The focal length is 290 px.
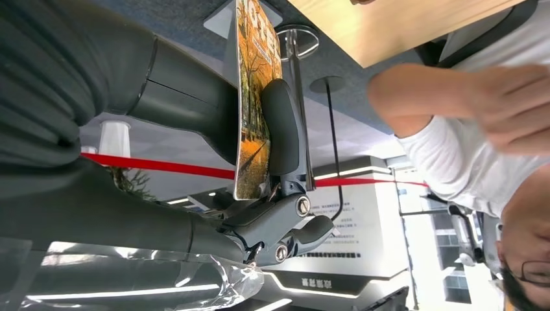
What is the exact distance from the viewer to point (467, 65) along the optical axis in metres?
0.693

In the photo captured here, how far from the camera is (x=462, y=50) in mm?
686

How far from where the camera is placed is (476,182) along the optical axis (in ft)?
2.235

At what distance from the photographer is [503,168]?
2.134ft

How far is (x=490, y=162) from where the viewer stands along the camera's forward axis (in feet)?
2.155

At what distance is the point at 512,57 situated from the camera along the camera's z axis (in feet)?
2.093

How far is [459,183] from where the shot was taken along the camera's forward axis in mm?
691
